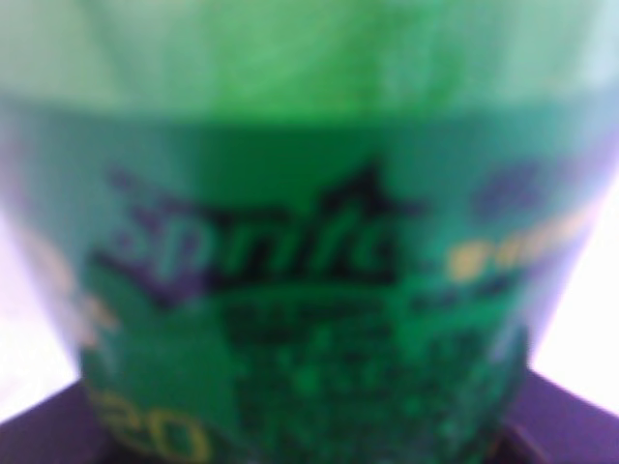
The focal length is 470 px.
* **the spot at pixel [539, 407] distance from viewpoint:** 67 mm
* **the spot at pixel [59, 414] distance from lens:** 66 mm
* **Euclidean distance the spot at pixel [489, 445] to the spot at pixel [539, 407]:** 11 mm
* **the spot at pixel [551, 400] observed depth:** 69 mm
* **the spot at pixel [31, 416] → the spot at pixel [508, 387] length:** 68 mm
* **the spot at pixel [31, 416] distance to camera:** 65 mm
